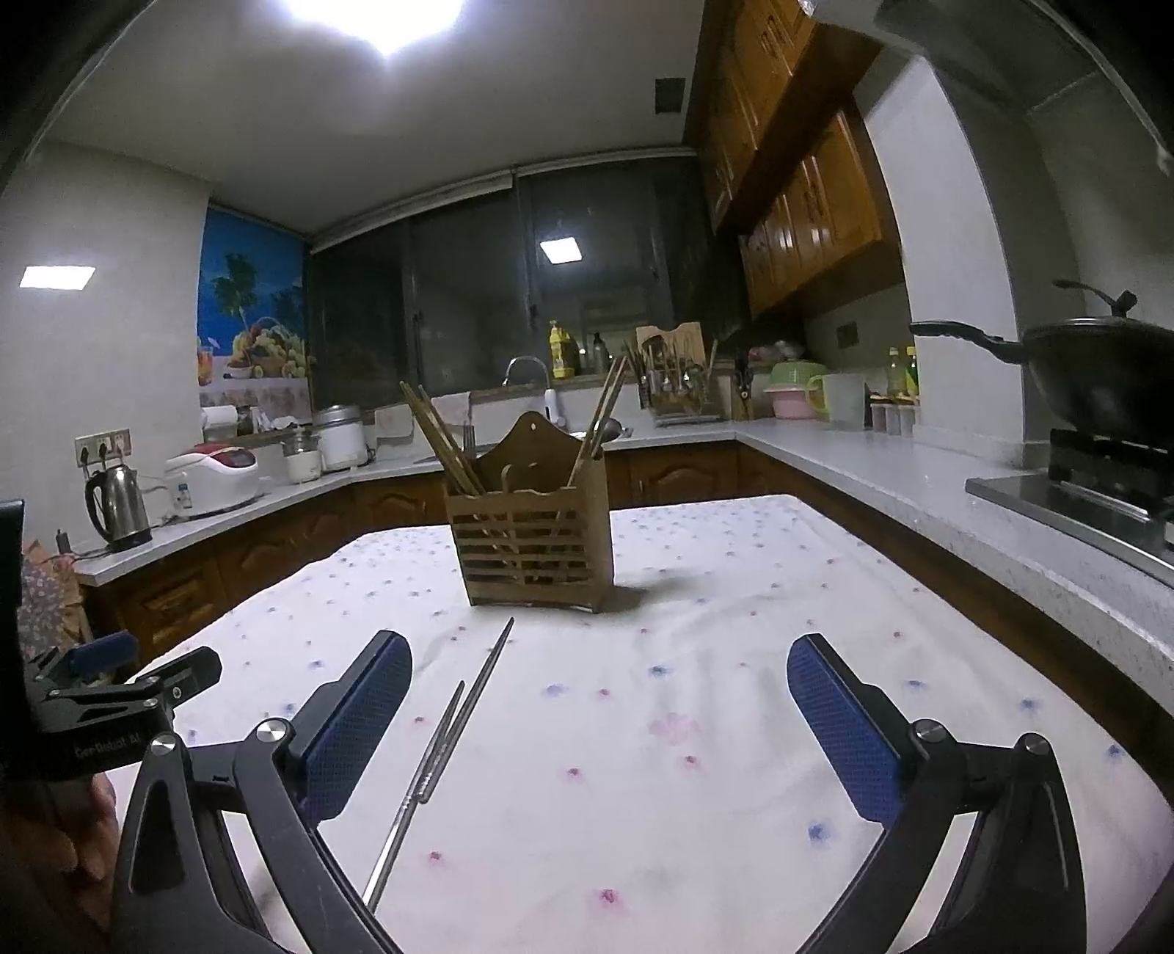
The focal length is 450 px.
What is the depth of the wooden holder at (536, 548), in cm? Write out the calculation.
Actual size ≈ 18.7 cm
Opposite edges: (521, 416), (535, 604)
Apparent size = √((535 - 521)² + (604 - 416)²) = 189 px
Depth = focal length · actual size / apparent size = 450 · 18.7 / 189 = 44.5 cm
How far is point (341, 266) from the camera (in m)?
2.070
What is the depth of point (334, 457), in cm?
173.6
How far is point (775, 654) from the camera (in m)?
0.288
